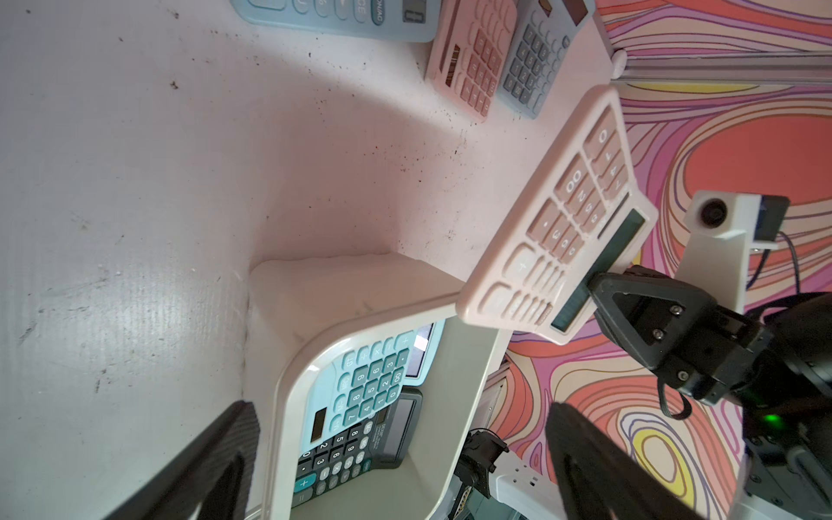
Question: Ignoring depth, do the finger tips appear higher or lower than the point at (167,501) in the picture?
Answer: Higher.

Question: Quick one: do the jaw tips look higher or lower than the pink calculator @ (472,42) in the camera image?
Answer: Lower.

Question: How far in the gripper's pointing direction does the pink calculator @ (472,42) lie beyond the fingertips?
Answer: About 28.4 cm.

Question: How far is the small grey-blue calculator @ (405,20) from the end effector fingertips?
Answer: About 25.7 cm.

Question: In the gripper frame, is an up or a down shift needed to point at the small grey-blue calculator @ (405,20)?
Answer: Up.

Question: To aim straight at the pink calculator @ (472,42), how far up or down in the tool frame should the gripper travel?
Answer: Up by 13.5 cm.

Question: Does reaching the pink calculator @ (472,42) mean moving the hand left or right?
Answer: Right.

